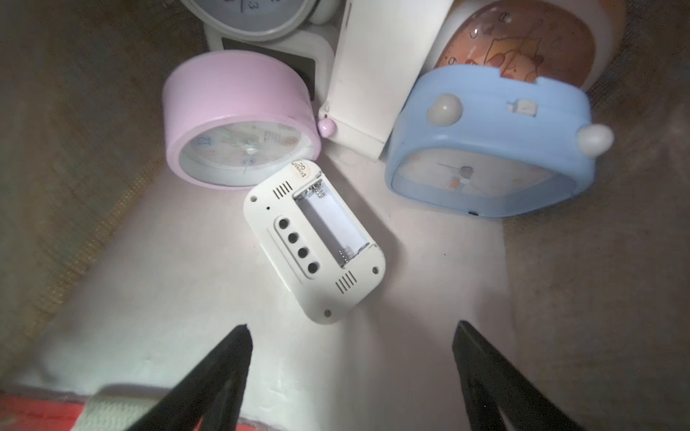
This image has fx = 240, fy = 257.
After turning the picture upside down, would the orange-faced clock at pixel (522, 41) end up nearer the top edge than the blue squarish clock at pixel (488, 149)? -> no
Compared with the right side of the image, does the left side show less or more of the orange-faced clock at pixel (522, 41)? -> less
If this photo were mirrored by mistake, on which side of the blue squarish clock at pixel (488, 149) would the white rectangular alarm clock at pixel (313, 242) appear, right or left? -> right
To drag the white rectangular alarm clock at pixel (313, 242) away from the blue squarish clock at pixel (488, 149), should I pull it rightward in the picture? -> no
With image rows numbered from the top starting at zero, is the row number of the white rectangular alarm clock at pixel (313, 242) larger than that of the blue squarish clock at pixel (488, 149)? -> yes
